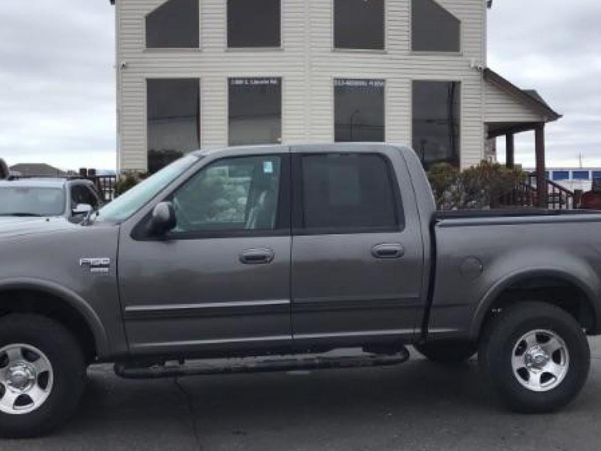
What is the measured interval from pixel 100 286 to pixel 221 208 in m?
0.91

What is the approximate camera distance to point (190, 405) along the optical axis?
586cm

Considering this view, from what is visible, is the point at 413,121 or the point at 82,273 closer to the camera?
the point at 82,273

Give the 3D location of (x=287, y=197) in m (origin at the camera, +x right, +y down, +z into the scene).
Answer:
(-0.08, -0.18, 5.33)

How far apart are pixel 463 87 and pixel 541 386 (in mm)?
13417

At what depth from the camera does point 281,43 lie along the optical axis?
1762cm

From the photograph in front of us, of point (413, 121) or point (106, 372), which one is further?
point (413, 121)

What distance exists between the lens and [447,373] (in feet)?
22.1

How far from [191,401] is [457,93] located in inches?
538

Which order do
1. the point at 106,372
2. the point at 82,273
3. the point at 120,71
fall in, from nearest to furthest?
1. the point at 82,273
2. the point at 106,372
3. the point at 120,71

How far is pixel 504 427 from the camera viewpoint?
5326mm

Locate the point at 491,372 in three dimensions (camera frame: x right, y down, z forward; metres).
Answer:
(1.28, 0.98, 5.46)

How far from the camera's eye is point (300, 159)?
5454mm

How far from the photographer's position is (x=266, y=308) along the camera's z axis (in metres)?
5.13

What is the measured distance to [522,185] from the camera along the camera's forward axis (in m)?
18.6

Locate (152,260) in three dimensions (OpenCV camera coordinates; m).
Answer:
(-0.92, 0.22, 5.00)

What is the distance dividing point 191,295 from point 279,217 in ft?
2.52

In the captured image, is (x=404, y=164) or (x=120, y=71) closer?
(x=404, y=164)

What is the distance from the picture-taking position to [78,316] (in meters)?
5.15

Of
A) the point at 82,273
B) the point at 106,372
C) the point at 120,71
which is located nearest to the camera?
the point at 82,273

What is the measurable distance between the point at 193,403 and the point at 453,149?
13.4 meters

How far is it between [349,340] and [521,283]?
49.0 inches

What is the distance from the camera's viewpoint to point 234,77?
57.8 feet
